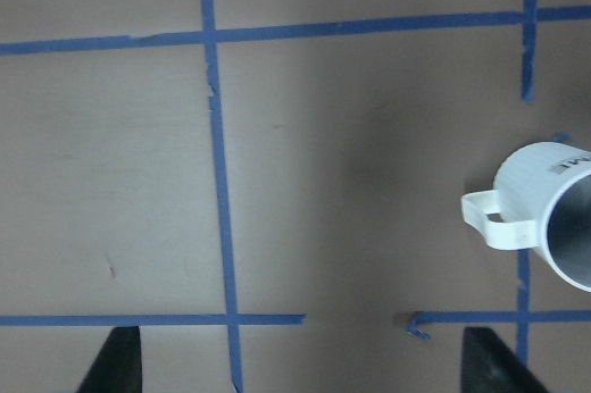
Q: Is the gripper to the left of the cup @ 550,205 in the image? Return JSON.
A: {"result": true}
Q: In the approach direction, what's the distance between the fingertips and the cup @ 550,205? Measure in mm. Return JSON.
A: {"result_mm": 160}
